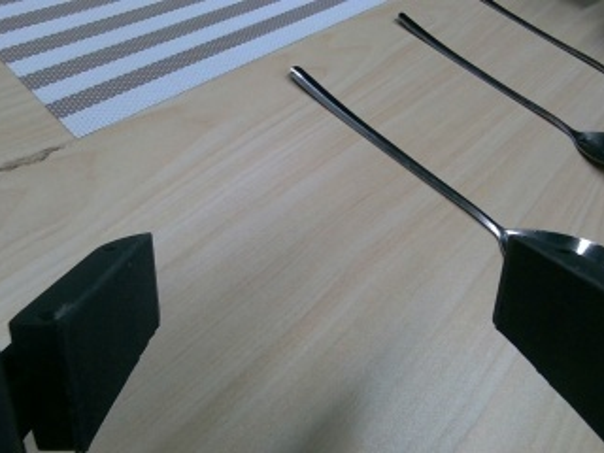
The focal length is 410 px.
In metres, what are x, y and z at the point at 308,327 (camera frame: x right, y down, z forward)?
(0.002, 0.036, 0.146)

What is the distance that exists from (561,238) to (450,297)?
6.8 cm

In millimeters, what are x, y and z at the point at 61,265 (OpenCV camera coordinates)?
(-84, 14, 139)

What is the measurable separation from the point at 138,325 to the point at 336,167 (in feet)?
0.422

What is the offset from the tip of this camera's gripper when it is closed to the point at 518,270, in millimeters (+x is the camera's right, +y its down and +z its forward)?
(39, 3, -24)

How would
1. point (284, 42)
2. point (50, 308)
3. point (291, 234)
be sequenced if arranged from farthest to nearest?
point (284, 42)
point (291, 234)
point (50, 308)

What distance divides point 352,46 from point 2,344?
0.756ft

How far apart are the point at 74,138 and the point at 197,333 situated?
0.334 feet

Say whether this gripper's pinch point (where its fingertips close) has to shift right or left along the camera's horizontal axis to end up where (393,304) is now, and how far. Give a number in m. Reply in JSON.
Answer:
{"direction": "right", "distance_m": 0.028}

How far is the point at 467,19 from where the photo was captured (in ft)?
0.979

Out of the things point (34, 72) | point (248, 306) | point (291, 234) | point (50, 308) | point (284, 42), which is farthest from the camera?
point (284, 42)

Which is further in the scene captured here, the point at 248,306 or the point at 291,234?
the point at 291,234

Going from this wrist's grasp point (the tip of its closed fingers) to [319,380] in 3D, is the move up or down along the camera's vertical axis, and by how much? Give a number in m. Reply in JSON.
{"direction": "down", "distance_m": 0.045}

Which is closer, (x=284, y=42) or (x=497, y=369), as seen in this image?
(x=497, y=369)

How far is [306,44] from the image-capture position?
0.242 metres

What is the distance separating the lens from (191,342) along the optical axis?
13.4cm

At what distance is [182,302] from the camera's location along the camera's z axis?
14.1 cm

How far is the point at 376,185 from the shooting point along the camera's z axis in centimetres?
19.0

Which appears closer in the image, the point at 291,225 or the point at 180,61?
the point at 291,225

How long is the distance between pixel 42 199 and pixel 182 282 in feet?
0.211

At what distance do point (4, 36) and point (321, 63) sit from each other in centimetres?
16.4

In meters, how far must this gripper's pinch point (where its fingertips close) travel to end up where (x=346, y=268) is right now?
0.052

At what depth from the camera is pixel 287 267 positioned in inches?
6.20

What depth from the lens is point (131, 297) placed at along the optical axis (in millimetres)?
80

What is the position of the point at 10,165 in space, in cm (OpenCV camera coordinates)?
(-11.6, -2.4, 15.7)

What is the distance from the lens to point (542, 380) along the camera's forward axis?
0.153m

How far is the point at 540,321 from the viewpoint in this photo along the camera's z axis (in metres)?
0.082
